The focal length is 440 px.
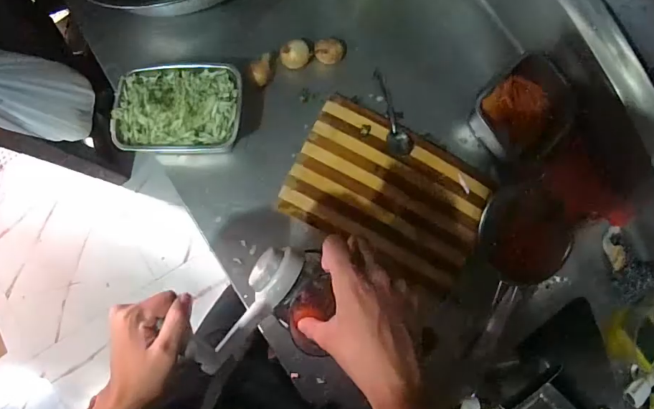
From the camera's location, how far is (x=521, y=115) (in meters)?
0.698

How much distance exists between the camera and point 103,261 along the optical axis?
149.0cm

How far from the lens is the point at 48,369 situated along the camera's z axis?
1.398 m

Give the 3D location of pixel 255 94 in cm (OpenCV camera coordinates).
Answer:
(-10.7, -17.4, 67.3)

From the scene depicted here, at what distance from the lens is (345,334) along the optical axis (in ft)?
1.170

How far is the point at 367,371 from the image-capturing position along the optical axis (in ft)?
1.097

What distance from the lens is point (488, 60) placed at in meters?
0.721

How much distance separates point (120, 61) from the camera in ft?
2.480

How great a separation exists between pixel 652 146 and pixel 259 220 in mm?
660

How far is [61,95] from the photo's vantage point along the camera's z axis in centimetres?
74.4

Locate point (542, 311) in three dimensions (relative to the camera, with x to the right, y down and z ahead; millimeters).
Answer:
(383, 170, 693)

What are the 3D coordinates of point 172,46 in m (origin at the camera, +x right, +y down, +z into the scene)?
(-0.273, -0.303, 0.749)

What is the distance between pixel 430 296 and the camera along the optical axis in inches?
26.19

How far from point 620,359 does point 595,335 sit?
0.553ft
